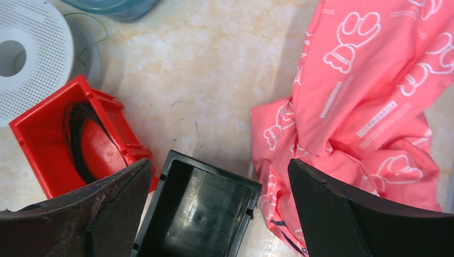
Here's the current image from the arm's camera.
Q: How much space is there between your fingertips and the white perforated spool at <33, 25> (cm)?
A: roughly 37.0 cm
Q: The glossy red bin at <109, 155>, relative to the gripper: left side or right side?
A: Left, I think.
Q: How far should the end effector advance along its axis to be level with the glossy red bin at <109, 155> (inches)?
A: Around 5.0 in forward.
